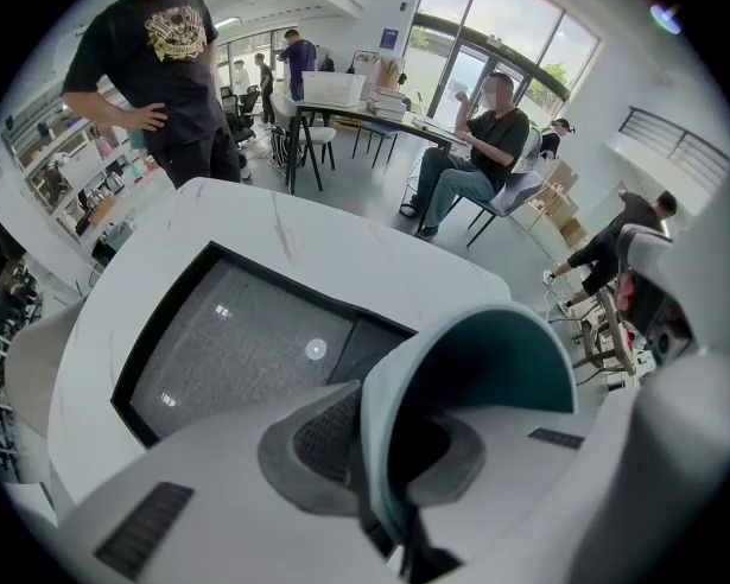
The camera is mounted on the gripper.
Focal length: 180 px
Work out how far the dark mat at (233, 346) is from point (294, 254). Use metres. Just the number.
Answer: 0.133
Work out how far point (430, 253) is from point (492, 158). Use metres. Just the number.
Answer: 1.250
Work out how far point (209, 228) is from point (515, 200). Use metres. Just the number.
Answer: 1.727
